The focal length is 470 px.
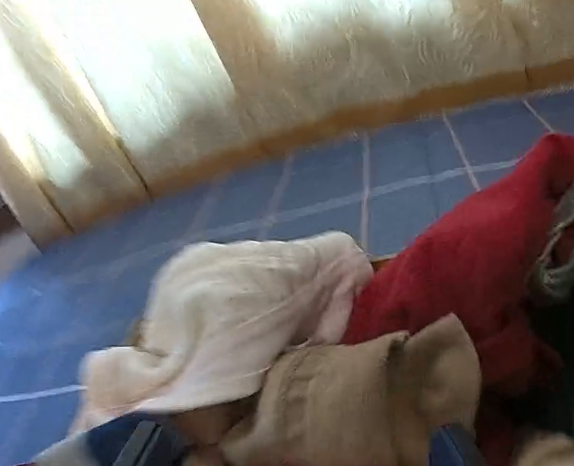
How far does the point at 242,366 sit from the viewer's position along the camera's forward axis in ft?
0.507

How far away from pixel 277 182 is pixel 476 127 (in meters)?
0.212

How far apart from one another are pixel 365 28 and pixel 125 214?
1.313 ft

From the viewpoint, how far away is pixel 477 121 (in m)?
0.440

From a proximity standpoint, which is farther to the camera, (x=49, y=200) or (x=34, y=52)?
(x=49, y=200)

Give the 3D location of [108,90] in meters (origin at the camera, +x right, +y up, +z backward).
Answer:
(-0.219, 0.183, -0.534)

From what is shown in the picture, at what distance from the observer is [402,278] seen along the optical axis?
0.170m

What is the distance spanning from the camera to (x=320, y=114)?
1.712ft

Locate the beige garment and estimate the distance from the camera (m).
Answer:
(362,408), 0.129 m

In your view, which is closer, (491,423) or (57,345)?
(491,423)

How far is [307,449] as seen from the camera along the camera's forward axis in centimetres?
12.9

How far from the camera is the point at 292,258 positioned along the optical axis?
7.34 inches

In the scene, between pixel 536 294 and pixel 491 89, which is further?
pixel 491 89

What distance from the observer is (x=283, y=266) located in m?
0.180

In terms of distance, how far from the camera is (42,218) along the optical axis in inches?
26.96

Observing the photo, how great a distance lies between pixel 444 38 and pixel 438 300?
1.243 feet

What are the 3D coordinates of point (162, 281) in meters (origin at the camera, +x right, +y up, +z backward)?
(-0.054, -0.020, -0.195)

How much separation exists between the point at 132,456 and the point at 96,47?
53.3 centimetres
